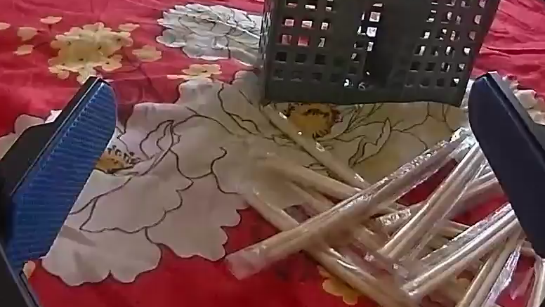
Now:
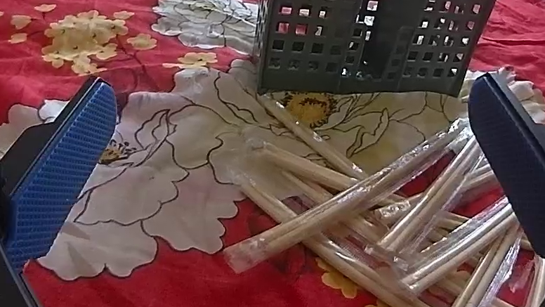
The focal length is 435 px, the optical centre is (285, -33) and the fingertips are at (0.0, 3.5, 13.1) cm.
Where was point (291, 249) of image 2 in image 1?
[293, 256]
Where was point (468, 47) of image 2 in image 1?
[469, 57]
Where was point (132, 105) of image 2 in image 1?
[137, 116]
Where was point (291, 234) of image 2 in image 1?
[293, 241]
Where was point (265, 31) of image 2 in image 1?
[269, 43]
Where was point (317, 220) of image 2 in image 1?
[319, 228]
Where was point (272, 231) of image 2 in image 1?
[275, 238]
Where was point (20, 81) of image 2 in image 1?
[27, 92]
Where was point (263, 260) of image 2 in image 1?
[265, 267]
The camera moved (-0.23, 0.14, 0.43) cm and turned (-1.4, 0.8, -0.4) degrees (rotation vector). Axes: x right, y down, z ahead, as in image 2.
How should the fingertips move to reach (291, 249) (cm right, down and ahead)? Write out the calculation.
Match in image 1: (293, 256)
Lens distortion: too large to triangulate
Depth ≈ 17.2 cm
Right of the camera ≈ 0.3 cm
Down from the camera ≈ 13.2 cm
Offset = (right, down, depth) − fingertips = (0.3, 13.2, 17.2) − (0.0, 3.5, 13.1) = (0.3, 9.7, 4.1) cm
Would closing now pinch that exact spot? no
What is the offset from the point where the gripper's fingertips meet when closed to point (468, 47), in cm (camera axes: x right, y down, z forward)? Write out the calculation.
Match in image 1: (469, 57)
Lens distortion: too large to triangulate
Depth ≈ 32.3 cm
Right of the camera ≈ 14.7 cm
Down from the camera ≈ 6.5 cm
Offset = (right, down, depth) − fingertips = (14.7, 6.5, 32.3) − (0.0, 3.5, 13.1) = (14.7, 3.0, 19.2) cm
Would closing now pinch that exact spot? no
